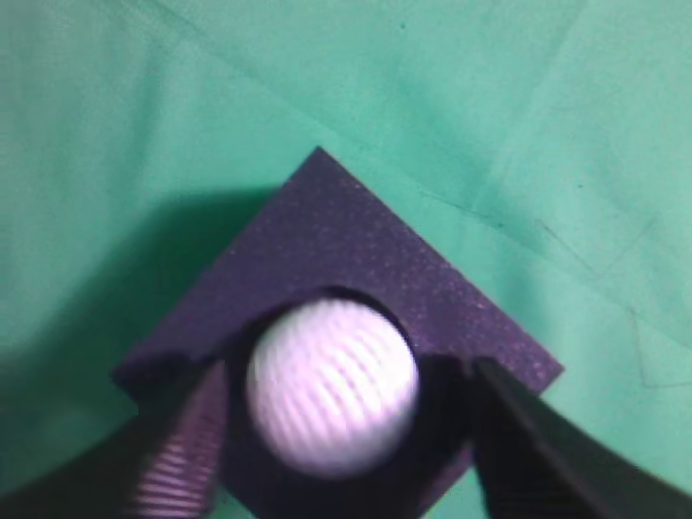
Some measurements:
Self-check: in my camera frame, up or down to aim at the cube located at (378, 261)?
Answer: Up.
What forward distance along the gripper's axis separates the fingertips from the cube located at (378, 261)?
Answer: 0.6 in.
left/right distance from the fingertips to the cube located at (378, 261)
Answer: Right by 0.4 in.
